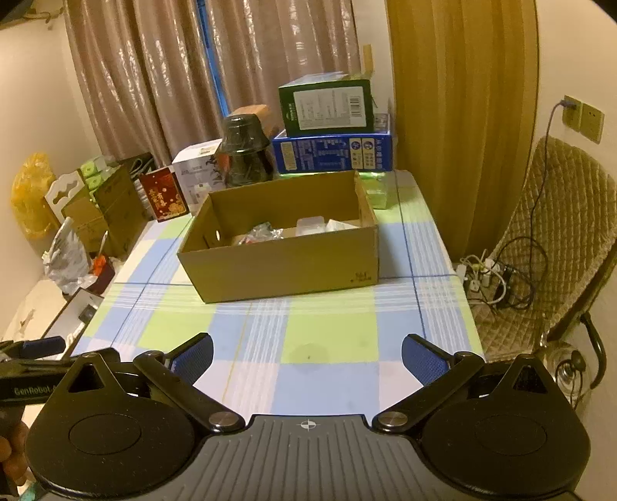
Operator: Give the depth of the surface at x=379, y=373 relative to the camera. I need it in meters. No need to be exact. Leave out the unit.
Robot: 0.37
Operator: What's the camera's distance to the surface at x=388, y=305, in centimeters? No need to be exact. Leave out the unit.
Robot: 46
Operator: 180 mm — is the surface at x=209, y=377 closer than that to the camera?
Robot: Nope.
